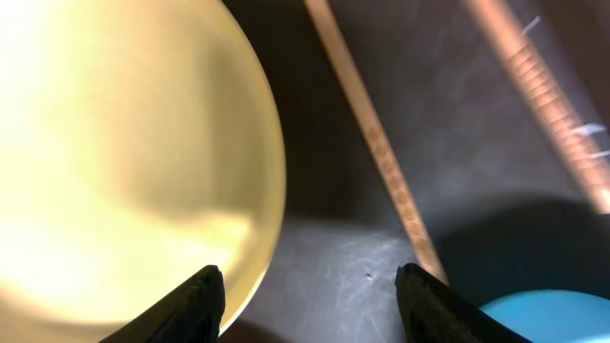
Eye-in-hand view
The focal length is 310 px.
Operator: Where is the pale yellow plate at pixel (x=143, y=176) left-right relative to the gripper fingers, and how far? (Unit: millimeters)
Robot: Left: 72 millimeters.
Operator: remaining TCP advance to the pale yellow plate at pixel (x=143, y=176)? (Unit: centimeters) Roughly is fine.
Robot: 5 centimeters.
